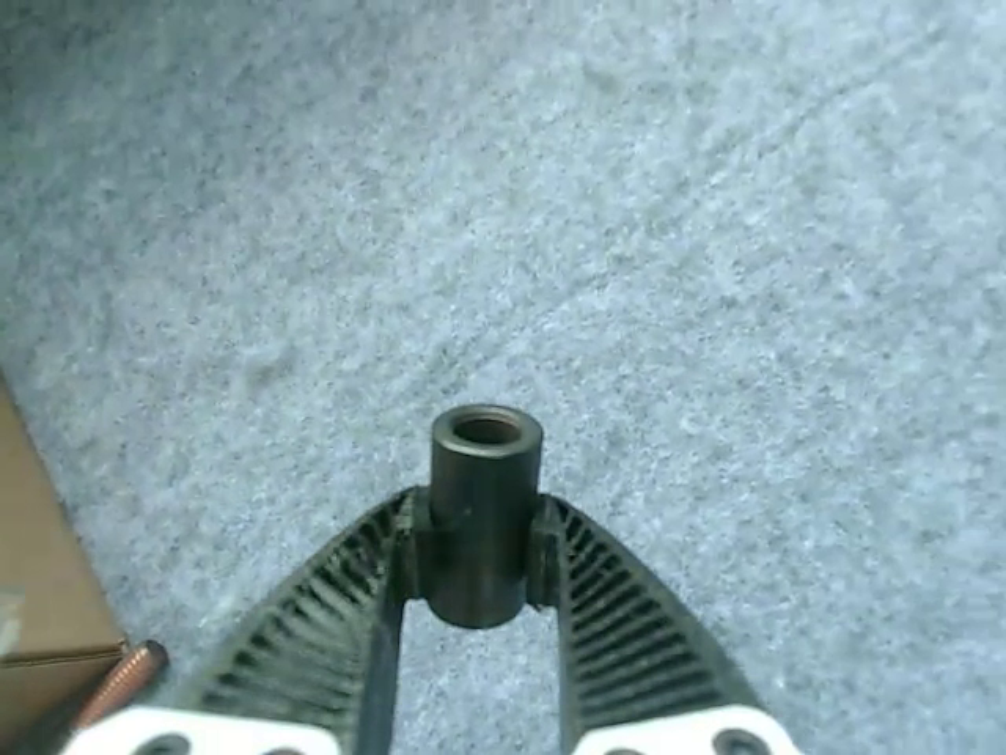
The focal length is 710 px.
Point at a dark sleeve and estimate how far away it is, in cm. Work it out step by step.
Pixel: (484, 474)
Edges: (477, 628), (488, 405)
Size in the image = sqrt((488 - 477)^2 + (628 - 405)^2) = 223 px
Real size ≈ 3.8 cm
Distance = focal length * real size / size in the image = 710 * 3.8 / 223 = 12.1 cm
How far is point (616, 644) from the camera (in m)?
0.089
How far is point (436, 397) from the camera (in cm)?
19.2
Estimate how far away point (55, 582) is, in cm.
19.2
